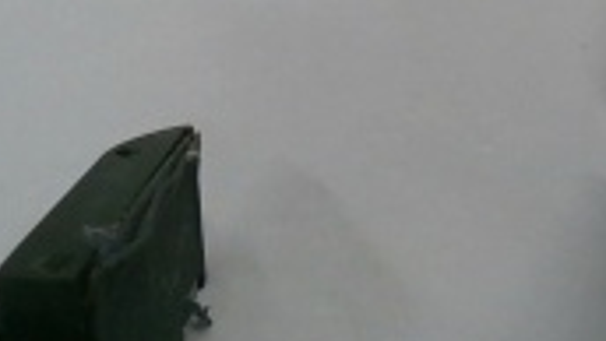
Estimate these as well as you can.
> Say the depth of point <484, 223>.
Approximately 11.1 cm.
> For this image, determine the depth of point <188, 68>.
Approximately 12.8 cm.
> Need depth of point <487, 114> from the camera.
Approximately 11.9 cm.
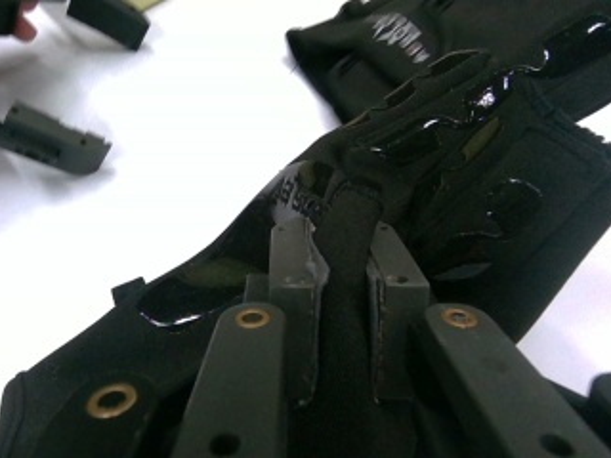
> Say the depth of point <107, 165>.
Approximately 19.5 cm.
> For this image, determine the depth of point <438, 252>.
Approximately 11.5 cm.
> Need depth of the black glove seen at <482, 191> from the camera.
Approximately 10.8 cm.
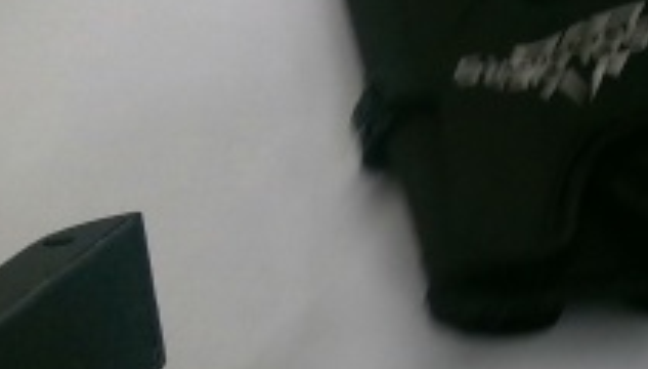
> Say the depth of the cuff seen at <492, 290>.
Approximately 10.3 cm.
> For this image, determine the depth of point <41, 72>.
Approximately 16.9 cm.
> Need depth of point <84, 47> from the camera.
Approximately 17.3 cm.
